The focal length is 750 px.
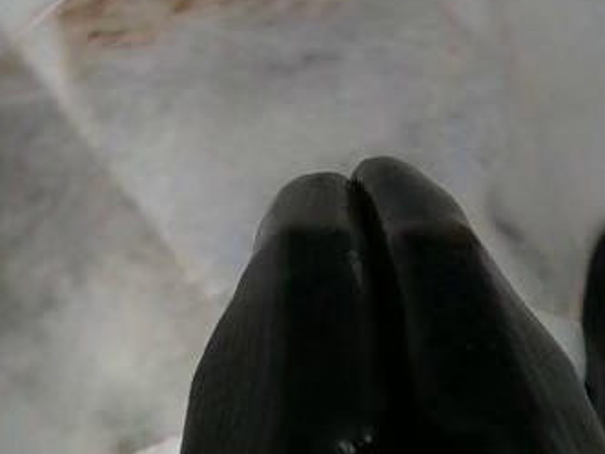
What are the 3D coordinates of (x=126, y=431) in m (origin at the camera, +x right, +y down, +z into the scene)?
(-0.153, 0.176, 0.660)

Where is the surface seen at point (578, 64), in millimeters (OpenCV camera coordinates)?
(247, -145, 643)

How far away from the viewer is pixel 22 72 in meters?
0.650

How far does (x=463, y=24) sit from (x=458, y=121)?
0.286 feet

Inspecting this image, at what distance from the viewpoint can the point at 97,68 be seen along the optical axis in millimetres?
649

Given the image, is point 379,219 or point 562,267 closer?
point 379,219

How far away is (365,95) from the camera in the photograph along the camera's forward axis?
0.646 metres

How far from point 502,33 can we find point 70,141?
0.398m

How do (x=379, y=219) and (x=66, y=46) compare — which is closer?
(x=379, y=219)

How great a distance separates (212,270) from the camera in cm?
65.3

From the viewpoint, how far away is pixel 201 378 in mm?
74

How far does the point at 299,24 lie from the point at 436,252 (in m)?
0.603

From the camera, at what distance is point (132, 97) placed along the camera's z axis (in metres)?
0.649

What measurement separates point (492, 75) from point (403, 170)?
58.8 cm

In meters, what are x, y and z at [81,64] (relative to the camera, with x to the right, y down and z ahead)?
(-0.199, -0.146, 0.649)

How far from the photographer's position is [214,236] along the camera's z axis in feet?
2.139

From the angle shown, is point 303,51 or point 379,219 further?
point 303,51

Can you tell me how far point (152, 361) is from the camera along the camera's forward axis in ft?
2.156

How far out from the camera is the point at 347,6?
644mm

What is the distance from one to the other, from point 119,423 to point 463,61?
1.442ft

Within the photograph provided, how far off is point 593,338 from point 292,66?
347mm
